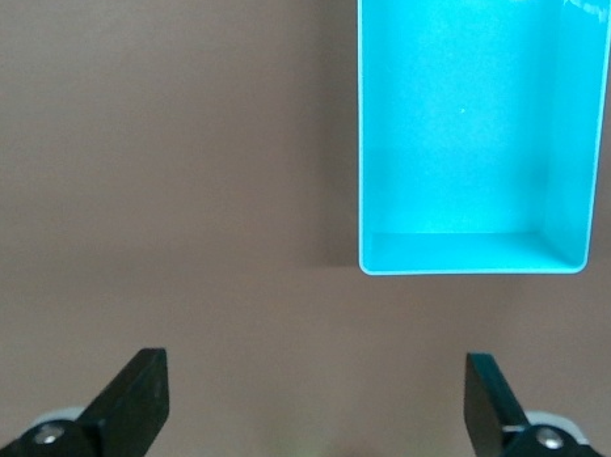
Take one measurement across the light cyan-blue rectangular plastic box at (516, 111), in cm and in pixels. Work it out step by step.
Real size ≈ 25.8 cm
Endpoints: (359, 111), (602, 111)
Size in pixels = 602 - 359 = 243 px
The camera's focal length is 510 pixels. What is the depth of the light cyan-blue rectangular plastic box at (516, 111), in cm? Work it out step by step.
Distance from the camera = focal length × real size / size in pixels = 510 × 25.8 / 243 = 54.1 cm
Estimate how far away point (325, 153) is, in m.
0.607
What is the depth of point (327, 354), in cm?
66.8
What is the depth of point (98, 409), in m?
0.116
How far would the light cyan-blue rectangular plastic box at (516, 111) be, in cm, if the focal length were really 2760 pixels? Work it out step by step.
Distance from the camera = focal length × real size / size in pixels = 2760 × 25.8 / 243 = 293.0 cm
